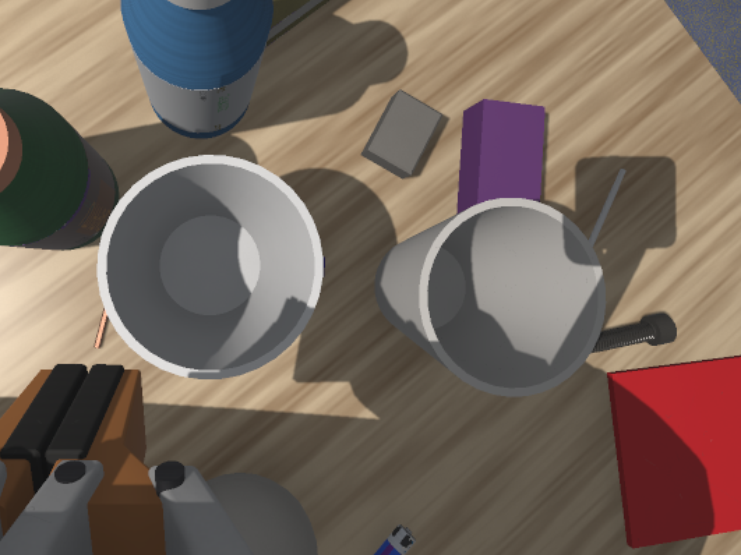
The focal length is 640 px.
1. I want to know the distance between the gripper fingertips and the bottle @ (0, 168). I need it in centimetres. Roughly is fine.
That's about 7 centimetres.
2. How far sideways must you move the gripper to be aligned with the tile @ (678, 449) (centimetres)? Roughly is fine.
Close to 24 centimetres to the right.
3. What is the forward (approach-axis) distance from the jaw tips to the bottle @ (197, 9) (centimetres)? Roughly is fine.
About 7 centimetres.
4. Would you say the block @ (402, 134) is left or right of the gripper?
right
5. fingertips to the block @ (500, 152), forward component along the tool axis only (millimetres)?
Around 184 millimetres to go.
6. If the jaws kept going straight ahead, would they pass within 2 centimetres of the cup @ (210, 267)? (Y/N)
N
